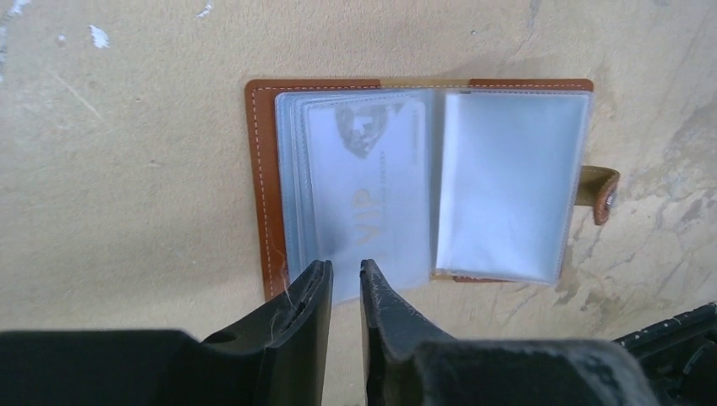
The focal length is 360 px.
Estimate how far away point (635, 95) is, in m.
0.216
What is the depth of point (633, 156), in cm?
23.0
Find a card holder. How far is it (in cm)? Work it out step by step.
Location: (419, 175)
Edge pixels: (255, 190), (614, 188)
Size in the image = sqrt((614 - 255)^2 + (190 - 188)^2) = 359 px
Physical size ≈ 16.4 cm
Depth = focal length * physical size / size in the image = 360 * 16.4 / 359 = 16.4 cm
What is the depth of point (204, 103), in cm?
14.2
